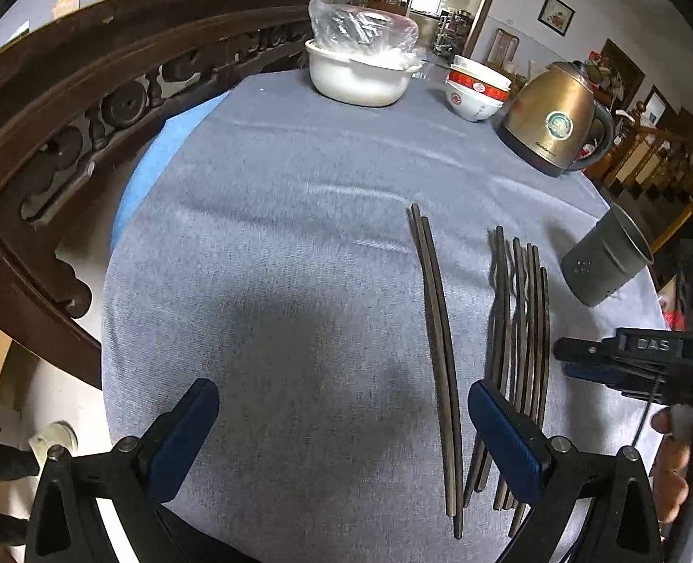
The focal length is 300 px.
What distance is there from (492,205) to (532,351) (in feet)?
0.612

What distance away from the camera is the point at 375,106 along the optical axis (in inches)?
16.14

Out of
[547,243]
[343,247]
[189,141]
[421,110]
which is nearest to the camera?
[343,247]

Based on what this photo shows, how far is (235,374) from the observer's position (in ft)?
0.534

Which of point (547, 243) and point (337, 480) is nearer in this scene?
point (337, 480)

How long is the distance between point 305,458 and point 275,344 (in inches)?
2.90

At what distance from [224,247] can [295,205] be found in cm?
7.4

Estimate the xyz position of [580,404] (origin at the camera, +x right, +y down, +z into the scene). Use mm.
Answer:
(224, 113, 196)

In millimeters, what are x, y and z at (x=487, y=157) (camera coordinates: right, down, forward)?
(220, -196, 395)

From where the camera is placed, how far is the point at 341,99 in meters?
0.392

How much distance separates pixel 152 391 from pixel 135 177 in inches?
8.72

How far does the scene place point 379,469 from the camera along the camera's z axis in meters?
0.146

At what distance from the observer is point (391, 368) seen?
188mm

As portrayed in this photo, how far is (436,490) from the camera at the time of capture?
0.466 feet

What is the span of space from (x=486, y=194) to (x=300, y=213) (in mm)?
233

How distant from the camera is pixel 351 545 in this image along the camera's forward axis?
116 millimetres

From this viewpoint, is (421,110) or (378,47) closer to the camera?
(378,47)

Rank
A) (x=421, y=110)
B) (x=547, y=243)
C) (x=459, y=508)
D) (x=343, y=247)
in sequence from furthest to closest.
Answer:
(x=421, y=110) > (x=547, y=243) > (x=343, y=247) > (x=459, y=508)

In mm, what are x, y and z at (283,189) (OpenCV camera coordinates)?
(-57, -86, 260)

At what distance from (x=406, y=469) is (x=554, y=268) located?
280 millimetres

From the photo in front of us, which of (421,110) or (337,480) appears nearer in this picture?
(337,480)

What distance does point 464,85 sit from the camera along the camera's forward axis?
16.26 inches

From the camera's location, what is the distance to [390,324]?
20.6 cm
